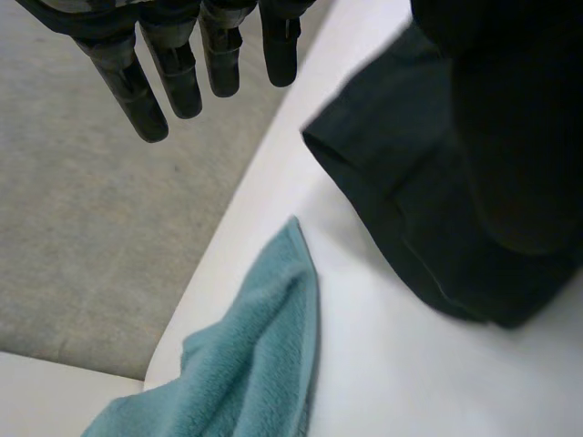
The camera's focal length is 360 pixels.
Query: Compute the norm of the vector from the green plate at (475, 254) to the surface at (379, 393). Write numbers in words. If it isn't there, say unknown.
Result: unknown
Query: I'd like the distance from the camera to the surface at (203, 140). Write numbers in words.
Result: fifty-five centimetres
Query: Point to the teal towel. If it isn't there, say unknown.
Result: (255, 363)
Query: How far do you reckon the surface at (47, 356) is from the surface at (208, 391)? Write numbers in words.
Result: forty-eight centimetres
